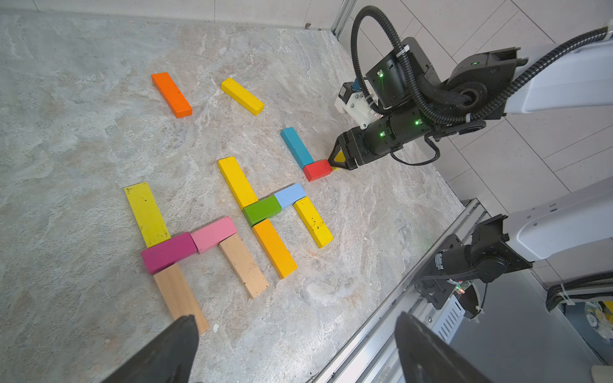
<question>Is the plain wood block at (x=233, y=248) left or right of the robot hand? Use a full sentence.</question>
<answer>Compared with the jaws, the plain wood block at (x=233, y=248) is off to the left.</answer>
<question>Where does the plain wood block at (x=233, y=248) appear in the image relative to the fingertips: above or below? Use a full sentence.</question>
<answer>In the image, the plain wood block at (x=233, y=248) is above the fingertips.</answer>
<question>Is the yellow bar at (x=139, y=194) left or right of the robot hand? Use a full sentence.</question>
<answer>Compared with the jaws, the yellow bar at (x=139, y=194) is off to the left.</answer>
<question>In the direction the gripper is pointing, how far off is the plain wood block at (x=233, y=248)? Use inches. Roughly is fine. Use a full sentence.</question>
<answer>The forward offset of the plain wood block at (x=233, y=248) from the gripper's fingertips along the gripper's axis is 7 in.</answer>
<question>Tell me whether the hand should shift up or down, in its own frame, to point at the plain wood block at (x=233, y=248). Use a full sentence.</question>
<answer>To aim directly at the plain wood block at (x=233, y=248), the end effector must shift, in its own frame, down.</answer>
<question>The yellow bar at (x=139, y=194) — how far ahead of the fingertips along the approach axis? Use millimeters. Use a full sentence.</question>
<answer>Along the gripper's pointing direction, the yellow bar at (x=139, y=194) lies ahead of the fingertips by 205 mm.</answer>
